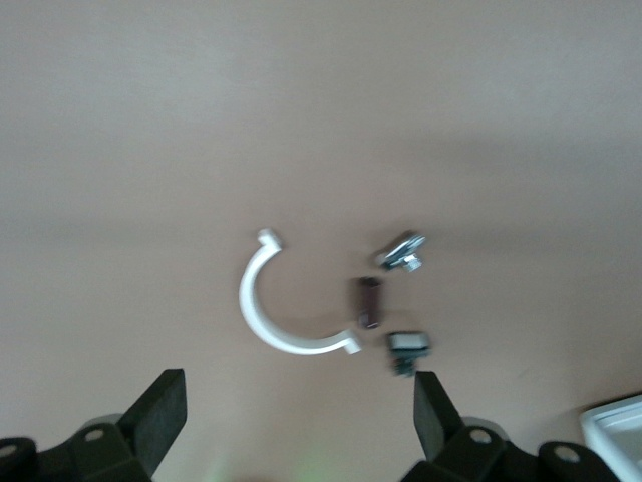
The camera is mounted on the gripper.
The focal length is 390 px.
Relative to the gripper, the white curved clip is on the left.
